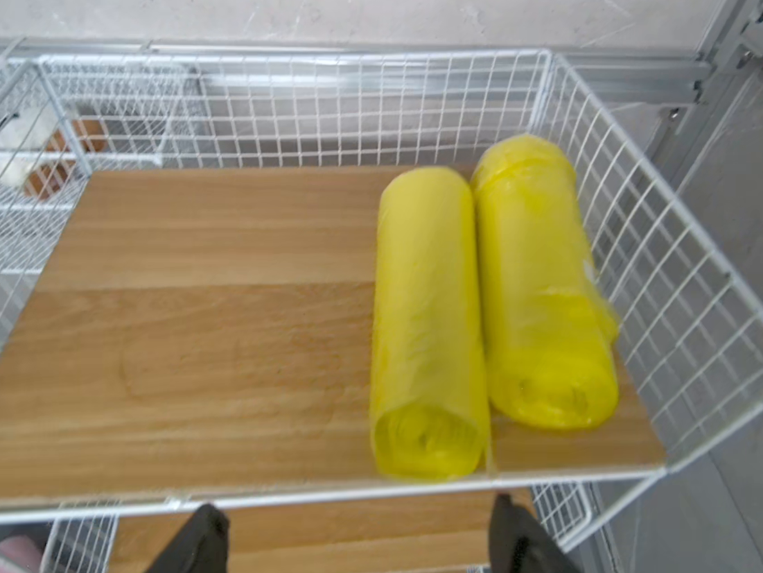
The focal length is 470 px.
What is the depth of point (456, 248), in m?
0.199
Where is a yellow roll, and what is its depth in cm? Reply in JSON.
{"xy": [430, 400], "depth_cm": 15.1}
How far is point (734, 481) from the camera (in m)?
0.400
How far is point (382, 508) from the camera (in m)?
0.325
